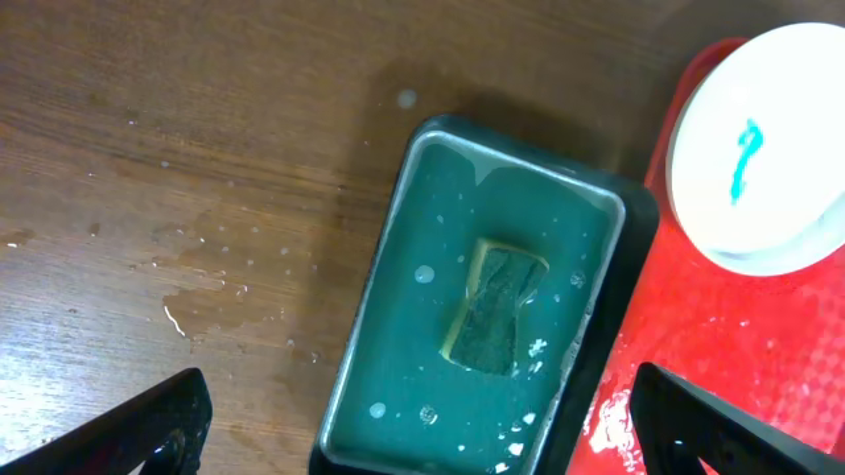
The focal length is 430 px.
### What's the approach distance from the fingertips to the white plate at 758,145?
approx. 277 mm

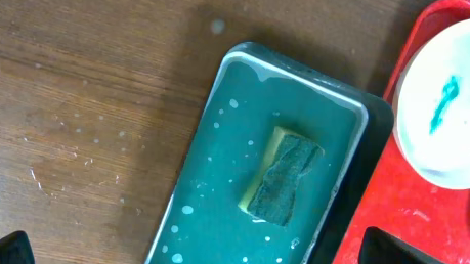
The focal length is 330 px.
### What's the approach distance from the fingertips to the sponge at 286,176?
approx. 219 mm

